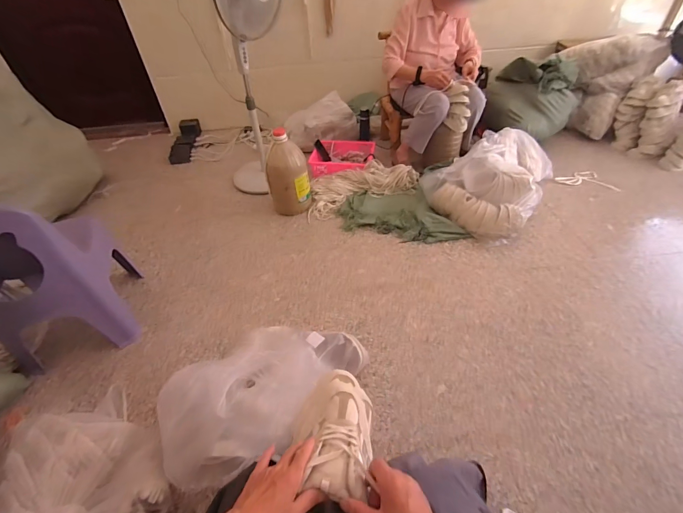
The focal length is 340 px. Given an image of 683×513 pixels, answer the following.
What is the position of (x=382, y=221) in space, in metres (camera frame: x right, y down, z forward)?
(0.193, -0.164, 1.587)

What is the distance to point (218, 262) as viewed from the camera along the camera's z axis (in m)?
1.475

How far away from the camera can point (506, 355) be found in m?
1.088

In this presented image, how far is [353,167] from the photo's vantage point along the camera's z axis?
185.7cm

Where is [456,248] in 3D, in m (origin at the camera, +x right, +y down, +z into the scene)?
(0.499, -0.034, 1.464)

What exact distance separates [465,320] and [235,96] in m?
2.007

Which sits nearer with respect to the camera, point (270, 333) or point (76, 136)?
point (270, 333)

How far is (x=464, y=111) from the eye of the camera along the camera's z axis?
1706mm

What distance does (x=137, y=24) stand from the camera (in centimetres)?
193.1

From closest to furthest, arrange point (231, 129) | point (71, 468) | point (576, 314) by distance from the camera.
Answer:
point (71, 468)
point (576, 314)
point (231, 129)

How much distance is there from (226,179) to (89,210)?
69.9 cm

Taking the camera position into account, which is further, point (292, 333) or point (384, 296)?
point (384, 296)

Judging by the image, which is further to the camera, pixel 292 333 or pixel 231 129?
pixel 231 129

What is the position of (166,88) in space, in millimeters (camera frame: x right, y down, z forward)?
(-1120, -1078, 2164)

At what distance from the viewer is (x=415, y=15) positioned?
161.6 centimetres

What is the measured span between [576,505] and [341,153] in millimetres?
1796

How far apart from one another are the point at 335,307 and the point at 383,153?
1326 millimetres

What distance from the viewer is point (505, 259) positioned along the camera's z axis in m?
1.412

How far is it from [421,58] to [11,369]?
2.109 metres

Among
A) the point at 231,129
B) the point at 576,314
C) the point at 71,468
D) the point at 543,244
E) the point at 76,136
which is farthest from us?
the point at 231,129

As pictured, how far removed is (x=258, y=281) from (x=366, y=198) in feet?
2.289

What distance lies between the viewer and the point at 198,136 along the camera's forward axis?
7.587ft

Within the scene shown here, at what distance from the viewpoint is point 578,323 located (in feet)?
3.846
